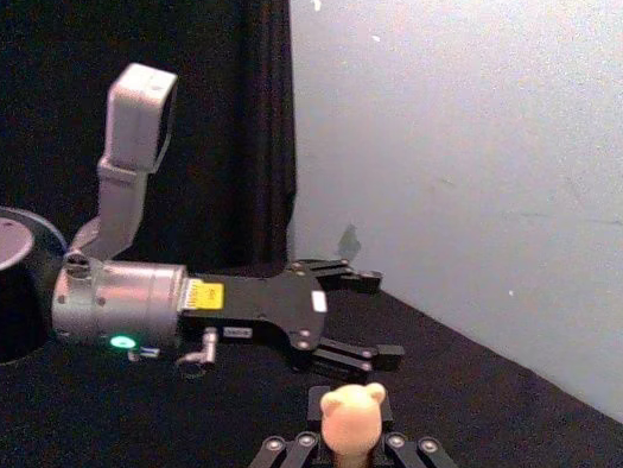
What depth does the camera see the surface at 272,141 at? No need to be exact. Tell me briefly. About 94 cm.
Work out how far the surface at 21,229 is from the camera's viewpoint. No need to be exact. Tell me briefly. Depth: 30 cm.
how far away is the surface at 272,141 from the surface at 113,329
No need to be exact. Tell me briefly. 69 cm or so.
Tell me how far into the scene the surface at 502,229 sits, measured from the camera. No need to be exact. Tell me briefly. 52 cm from the camera.
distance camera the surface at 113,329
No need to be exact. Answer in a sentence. I'd estimate 30 cm.
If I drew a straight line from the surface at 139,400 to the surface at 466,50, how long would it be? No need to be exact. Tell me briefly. Somewhere around 51 cm.
